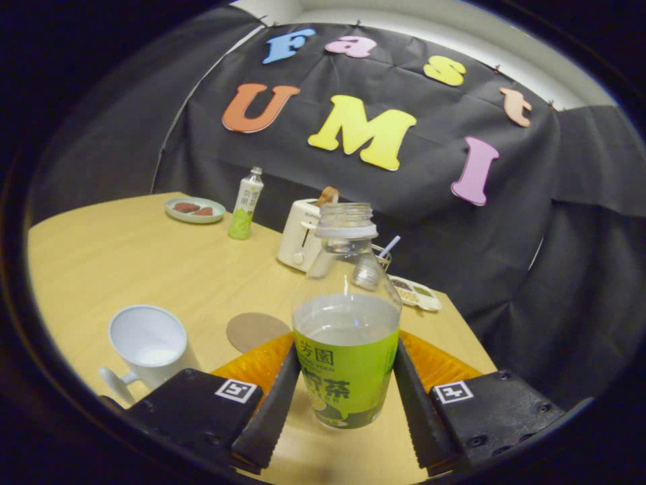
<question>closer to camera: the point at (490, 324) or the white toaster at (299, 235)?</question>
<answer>The white toaster at (299, 235)</answer>
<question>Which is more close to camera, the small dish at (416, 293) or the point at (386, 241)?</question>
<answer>The small dish at (416, 293)</answer>
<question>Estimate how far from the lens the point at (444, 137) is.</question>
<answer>Around 614 mm</answer>
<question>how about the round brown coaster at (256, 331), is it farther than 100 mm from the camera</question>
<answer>Yes</answer>
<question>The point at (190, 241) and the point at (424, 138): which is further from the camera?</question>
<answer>The point at (424, 138)</answer>
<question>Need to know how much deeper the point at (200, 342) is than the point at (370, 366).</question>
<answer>Around 127 mm</answer>
